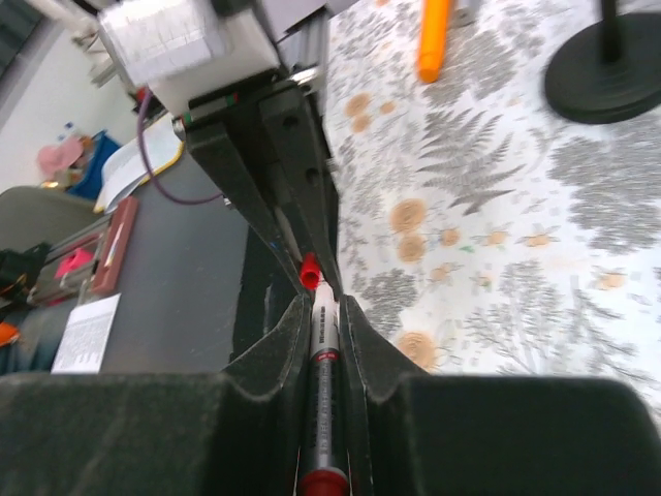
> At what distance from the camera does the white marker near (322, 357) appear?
10.7 centimeters
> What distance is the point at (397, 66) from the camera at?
54.9 centimeters
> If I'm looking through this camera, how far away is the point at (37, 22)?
217.1 centimeters
